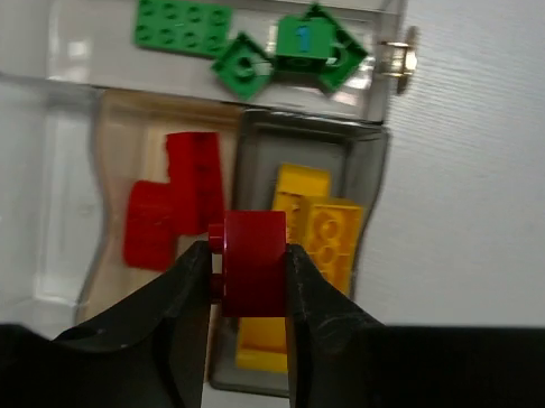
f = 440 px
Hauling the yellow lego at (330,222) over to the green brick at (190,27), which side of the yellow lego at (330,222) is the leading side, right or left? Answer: Left
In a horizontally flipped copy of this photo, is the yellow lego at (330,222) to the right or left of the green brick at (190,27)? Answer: Left
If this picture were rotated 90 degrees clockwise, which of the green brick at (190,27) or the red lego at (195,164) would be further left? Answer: The red lego
